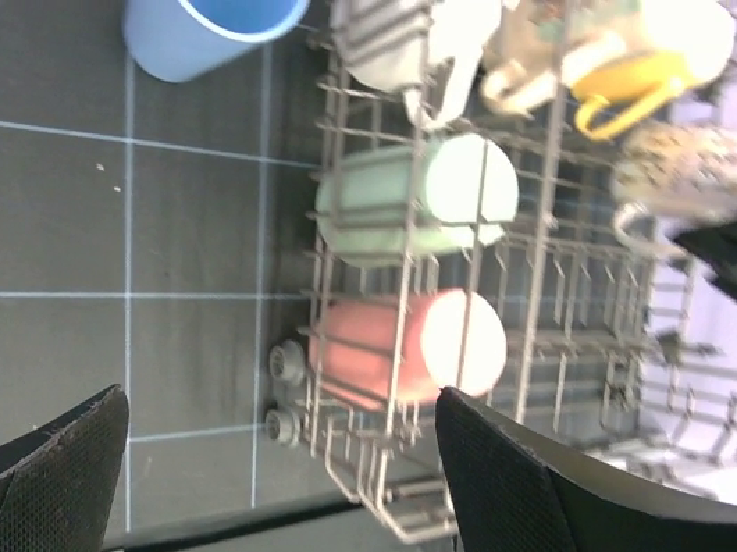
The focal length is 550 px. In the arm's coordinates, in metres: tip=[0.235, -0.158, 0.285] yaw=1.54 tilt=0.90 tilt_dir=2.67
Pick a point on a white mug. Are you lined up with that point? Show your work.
White mug: pixel (380, 42)
Where the gripper would land, going straight down: (100, 332)
Offset right in the image ≈ 0.154 m
Offset up in the image ≈ 0.187 m
Image right, in the arm's axes = (cos(yaw), sin(yaw)) = (cos(1.54), sin(1.54)) = (0.031, 1.000)
Image up, in the arm's axes = (-sin(yaw), cos(yaw)) = (-1.000, 0.031)
Move = offset right × image right + offset up × image up = 0.154 × (0.031, 1.000) + 0.187 × (-1.000, 0.031) = (-0.182, 0.160) m
New position = tip + move = (0.235, -0.158) + (-0.182, 0.160) = (0.053, 0.002) m
Length of the move = √((-0.182)² + 0.160²) = 0.242 m
Lined up (within 0.02 m)? 0.242 ≥ 0.02, so no
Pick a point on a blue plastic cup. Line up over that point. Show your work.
Blue plastic cup: pixel (178, 41)
Where the gripper would land, going straight down: (100, 332)
Offset right in the image ≈ 0.030 m
Offset up in the image ≈ 0.170 m
Image right, in the arm's axes = (cos(yaw), sin(yaw)) = (cos(1.54), sin(1.54)) = (0.031, 1.000)
Image up, in the arm's axes = (-sin(yaw), cos(yaw)) = (-1.000, 0.031)
Move = offset right × image right + offset up × image up = 0.030 × (0.031, 1.000) + 0.170 × (-1.000, 0.031) = (-0.169, 0.035) m
New position = tip + move = (0.235, -0.158) + (-0.169, 0.035) = (0.066, -0.123) m
Length of the move = √((-0.169)² + 0.035²) = 0.173 m
Lined up before the move (within 0.02 m)? 0.173 ≥ 0.02, so no
